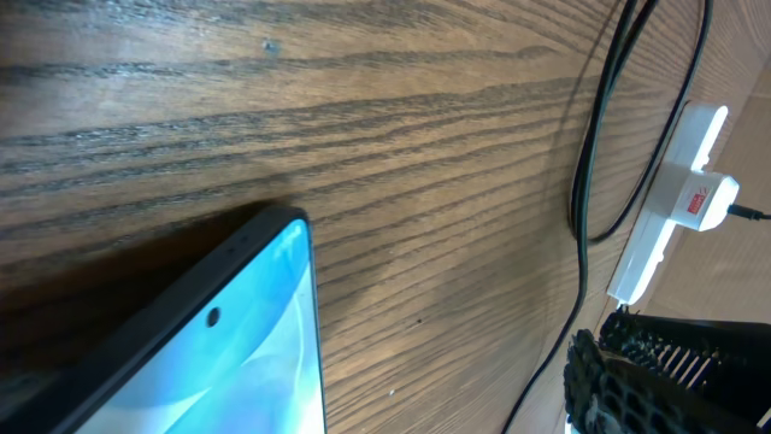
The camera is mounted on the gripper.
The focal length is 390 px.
### What advance is still needed to bring the fingertips level with the white adapter in centimetres? Round it. Leave out the unit.
25

### The phone, left or right of the fingertips, and how much in centimetres? Round it. Leave out the unit. Use signs: + is right.
-4

### What's the lateral misalignment of the white adapter relative to the jaws in centimetres? Round it. Leave out the unit. Count right as positive.
+27

